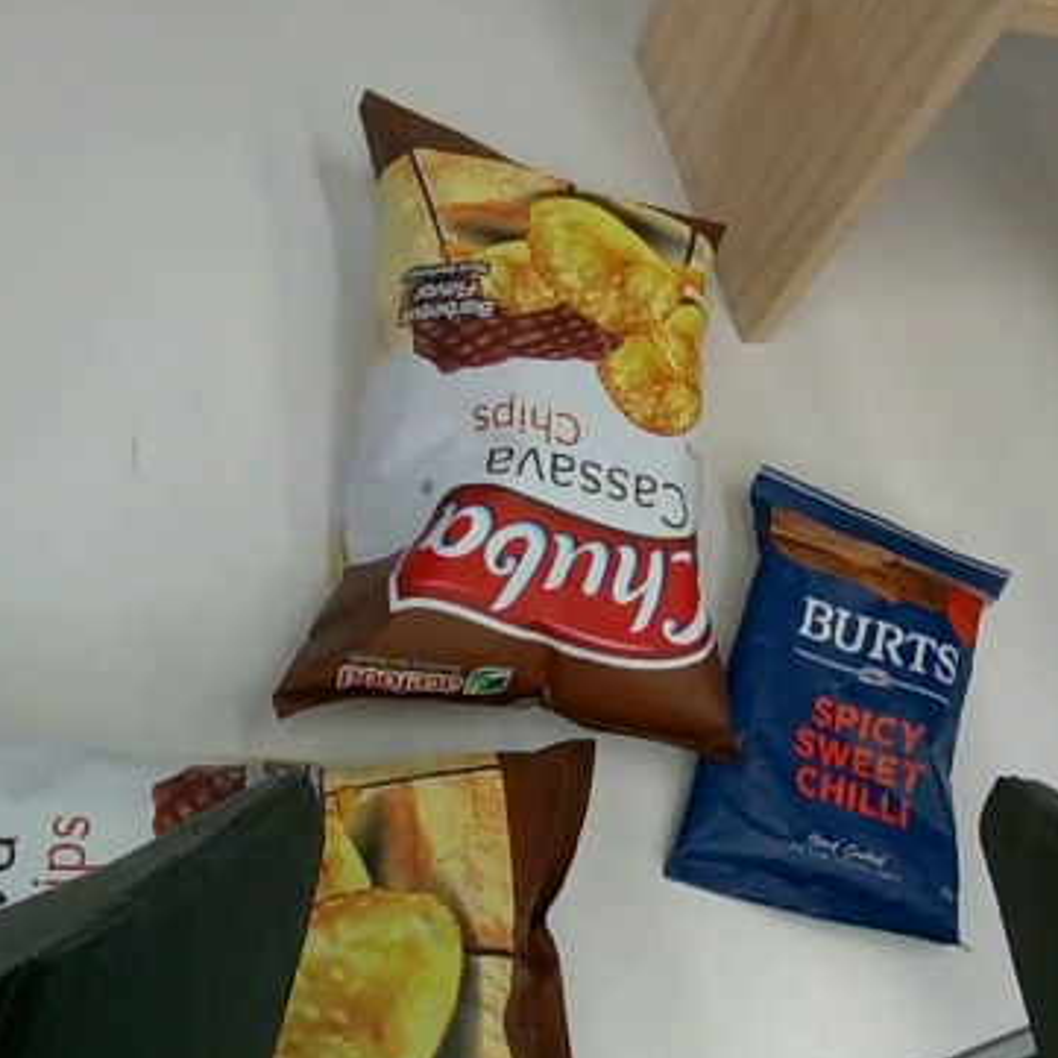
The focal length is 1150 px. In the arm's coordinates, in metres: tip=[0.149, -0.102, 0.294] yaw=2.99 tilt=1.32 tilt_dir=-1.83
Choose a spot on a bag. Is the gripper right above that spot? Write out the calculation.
Bag: pixel (830, 822)
Going straight down, the gripper lands at: (384, 1006)
Error right in the image ≈ 0.186 m
Error up in the image ≈ 0.095 m
Image right, in the arm's axes = (cos(yaw), sin(yaw)) = (cos(2.99), sin(2.99)) = (-0.989, 0.151)
Image up, in the arm's axes = (-sin(yaw), cos(yaw)) = (-0.151, -0.989)
Move = error right · image right + error up · image up = 0.186 · (-0.989, 0.151) + 0.095 · (-0.151, -0.989) = (-0.198, -0.066) m
New position = tip + move = (0.149, -0.102) + (-0.198, -0.066) = (-0.049, -0.168) m
Length of the move = √((-0.198)² + (-0.066)²) = 0.209 m
Lined up (within 0.02 m)? 0.209 ≥ 0.02, so no
